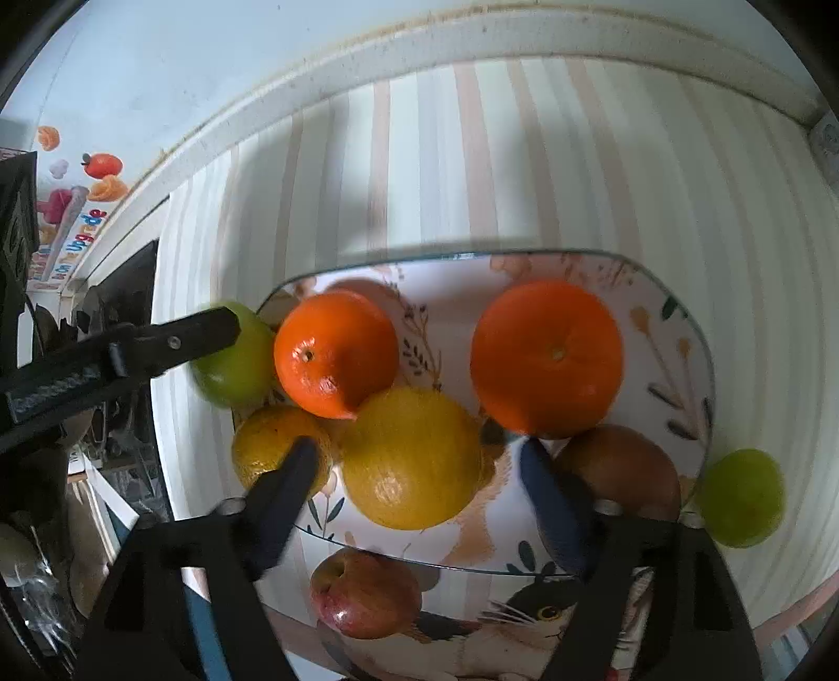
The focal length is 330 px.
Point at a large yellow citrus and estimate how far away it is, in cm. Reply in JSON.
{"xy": [413, 459], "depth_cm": 11.0}
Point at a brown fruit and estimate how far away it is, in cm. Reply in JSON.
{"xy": [623, 465], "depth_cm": 9.4}
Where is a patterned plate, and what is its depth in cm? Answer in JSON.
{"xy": [676, 335], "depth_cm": 11.4}
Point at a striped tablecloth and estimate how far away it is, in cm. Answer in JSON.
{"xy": [524, 156], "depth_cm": 15.7}
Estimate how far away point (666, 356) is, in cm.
12.1
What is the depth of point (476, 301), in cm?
15.6
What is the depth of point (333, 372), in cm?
13.6
